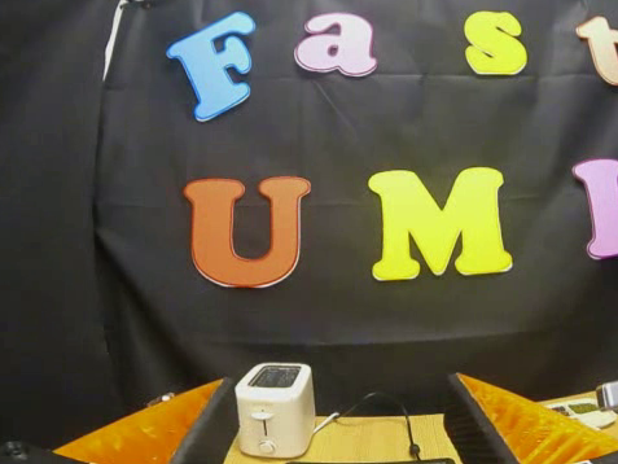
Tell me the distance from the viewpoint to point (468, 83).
About 102.5 centimeters.
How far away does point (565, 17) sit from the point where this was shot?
About 99.7 centimeters.
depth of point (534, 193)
About 96.8 centimeters.
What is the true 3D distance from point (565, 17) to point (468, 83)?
About 51.4 centimeters.
